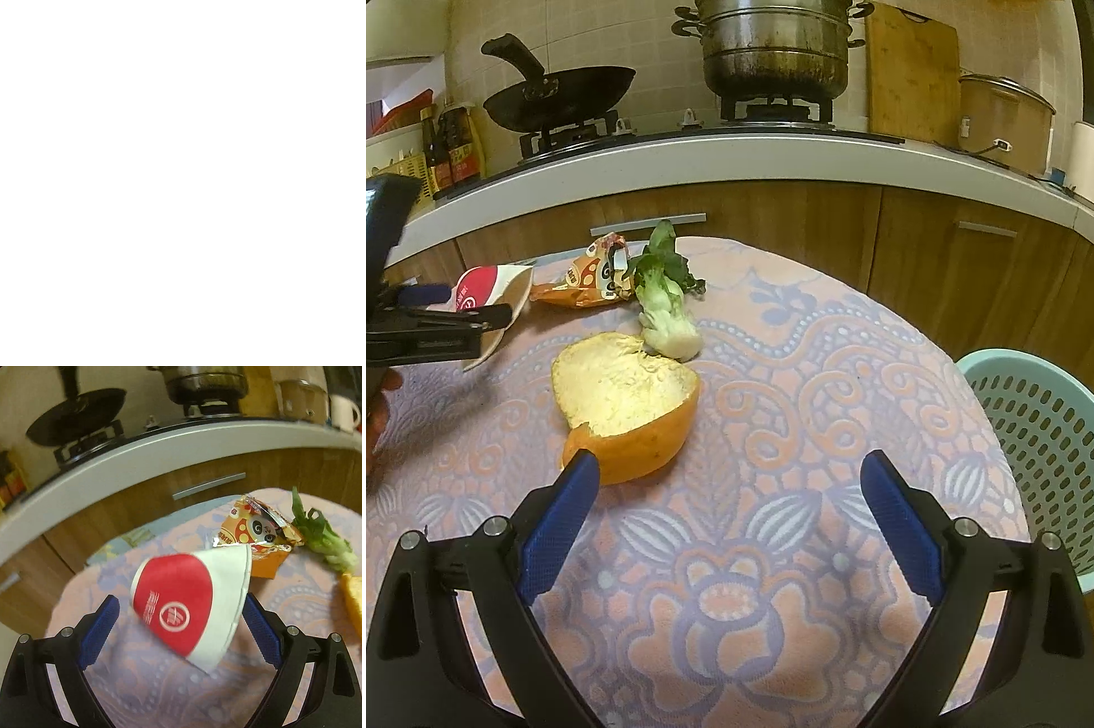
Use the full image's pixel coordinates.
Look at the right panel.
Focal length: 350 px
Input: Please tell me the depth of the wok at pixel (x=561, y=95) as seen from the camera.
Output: Around 382 mm
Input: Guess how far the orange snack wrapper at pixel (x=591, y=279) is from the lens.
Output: Around 258 mm
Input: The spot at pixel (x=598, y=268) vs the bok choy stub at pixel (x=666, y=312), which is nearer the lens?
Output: The bok choy stub at pixel (x=666, y=312)
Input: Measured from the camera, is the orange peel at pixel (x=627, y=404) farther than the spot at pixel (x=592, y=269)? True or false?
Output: False
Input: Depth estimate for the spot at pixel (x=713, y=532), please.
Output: Around 135 mm
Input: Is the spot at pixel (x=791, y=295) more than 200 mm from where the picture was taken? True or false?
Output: True
